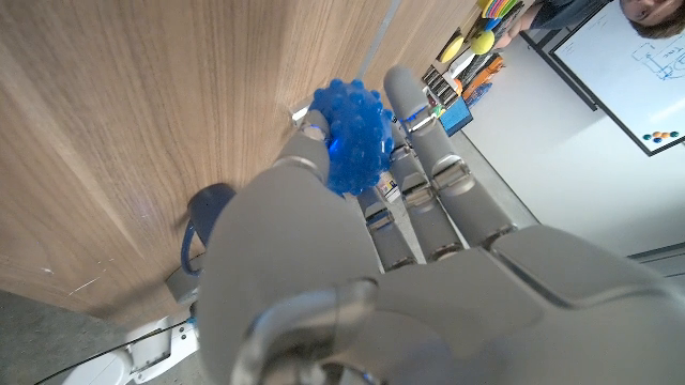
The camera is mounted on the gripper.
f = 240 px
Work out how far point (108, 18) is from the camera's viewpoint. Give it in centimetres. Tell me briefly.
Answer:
From the viewpoint of this photo, point (108, 18) is 14.6cm away.
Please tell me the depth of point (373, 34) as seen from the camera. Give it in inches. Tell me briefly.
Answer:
The camera sees point (373, 34) at a depth of 12.9in.
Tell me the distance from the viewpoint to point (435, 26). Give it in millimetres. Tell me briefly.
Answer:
The camera is separated from point (435, 26) by 423mm.
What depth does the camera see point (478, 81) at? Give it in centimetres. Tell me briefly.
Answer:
Point (478, 81) lies at roughly 171.5cm from the camera.
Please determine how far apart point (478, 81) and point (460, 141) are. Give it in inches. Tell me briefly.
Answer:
Point (478, 81) and point (460, 141) sit about 21.3in from each other.
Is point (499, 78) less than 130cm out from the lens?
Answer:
No
